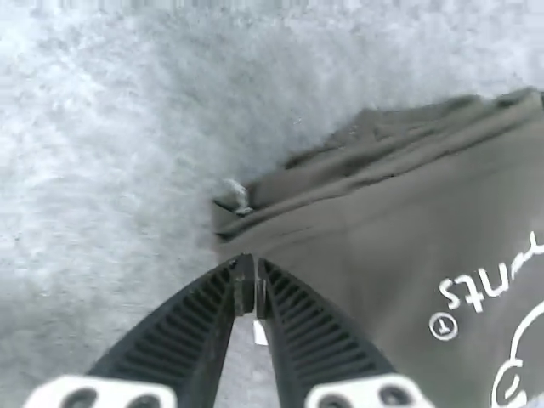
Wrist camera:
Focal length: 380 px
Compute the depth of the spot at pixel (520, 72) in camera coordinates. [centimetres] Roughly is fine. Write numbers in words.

nineteen centimetres

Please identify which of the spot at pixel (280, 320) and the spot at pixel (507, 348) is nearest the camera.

the spot at pixel (280, 320)

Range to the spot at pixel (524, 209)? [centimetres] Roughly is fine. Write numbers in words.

eighteen centimetres

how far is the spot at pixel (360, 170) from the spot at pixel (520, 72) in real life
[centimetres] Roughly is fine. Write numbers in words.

ten centimetres

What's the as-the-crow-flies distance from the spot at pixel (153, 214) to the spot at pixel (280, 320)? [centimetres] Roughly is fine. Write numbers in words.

eleven centimetres

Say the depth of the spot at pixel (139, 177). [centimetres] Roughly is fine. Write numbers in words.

eighteen centimetres

